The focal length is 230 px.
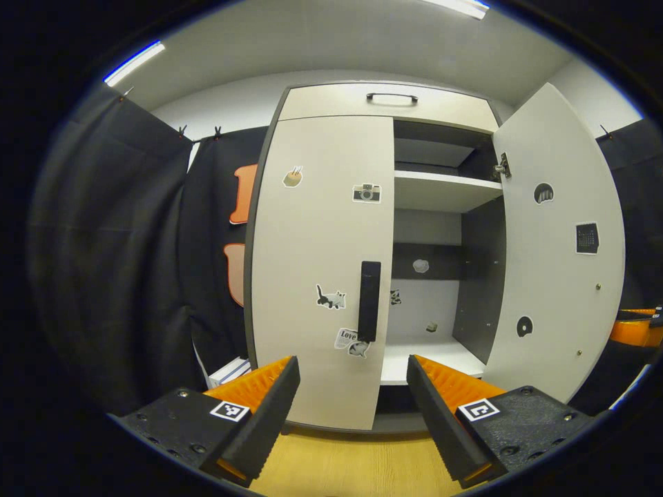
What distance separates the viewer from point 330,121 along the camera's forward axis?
0.40 m

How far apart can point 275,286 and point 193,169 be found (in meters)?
1.02

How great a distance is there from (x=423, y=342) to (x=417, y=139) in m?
0.67

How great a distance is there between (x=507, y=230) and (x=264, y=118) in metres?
1.26

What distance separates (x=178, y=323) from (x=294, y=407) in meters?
0.80

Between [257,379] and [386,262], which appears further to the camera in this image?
[386,262]

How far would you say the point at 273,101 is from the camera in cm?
100.7

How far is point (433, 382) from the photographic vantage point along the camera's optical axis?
93 mm

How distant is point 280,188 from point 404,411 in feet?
2.34

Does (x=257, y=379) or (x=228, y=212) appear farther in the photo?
(x=228, y=212)

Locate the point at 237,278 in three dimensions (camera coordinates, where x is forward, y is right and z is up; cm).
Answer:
(89.9, -41.6, -14.6)

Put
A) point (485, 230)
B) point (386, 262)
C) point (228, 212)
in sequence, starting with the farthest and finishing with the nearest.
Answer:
point (228, 212) → point (485, 230) → point (386, 262)

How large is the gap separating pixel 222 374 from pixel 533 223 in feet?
2.59

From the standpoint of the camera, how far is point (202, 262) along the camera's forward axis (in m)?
0.93

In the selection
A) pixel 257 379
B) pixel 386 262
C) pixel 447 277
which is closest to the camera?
pixel 257 379

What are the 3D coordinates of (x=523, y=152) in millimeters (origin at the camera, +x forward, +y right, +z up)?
(264, 361, 217)

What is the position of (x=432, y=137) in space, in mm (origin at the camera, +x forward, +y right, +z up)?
(451, 247, 323)

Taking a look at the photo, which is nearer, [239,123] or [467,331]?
[467,331]

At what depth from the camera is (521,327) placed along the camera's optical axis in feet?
0.88

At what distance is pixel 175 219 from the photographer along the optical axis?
0.88 m

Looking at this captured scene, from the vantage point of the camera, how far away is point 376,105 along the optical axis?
0.39 metres

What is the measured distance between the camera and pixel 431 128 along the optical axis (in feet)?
1.33

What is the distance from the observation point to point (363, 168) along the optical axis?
1.250 feet
